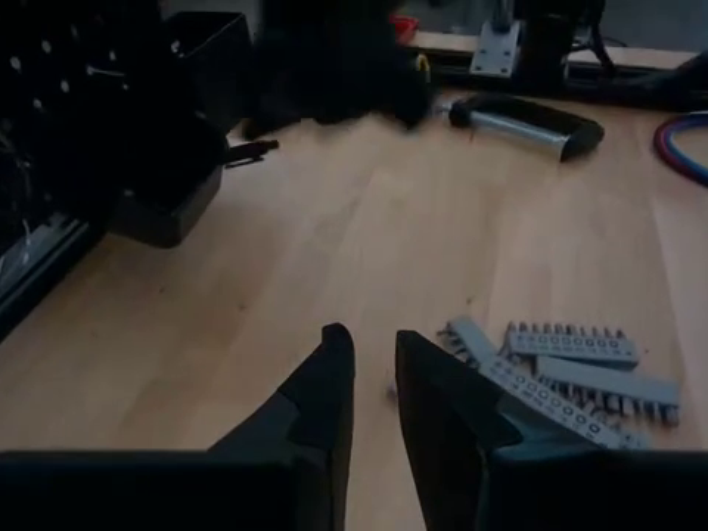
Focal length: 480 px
Between the spot at pixel (x=674, y=260) and the spot at pixel (x=130, y=211), how far is it in centimeters? That's roughly 41.8 cm.
Along the viewing direction, how far away is the spot at pixel (x=674, y=260) in centimeters? Roughly 39.8 cm from the viewpoint.
Which has the lower depth value, the spot at pixel (x=130, y=211) or the spot at pixel (x=680, y=59)? Should be the spot at pixel (x=130, y=211).
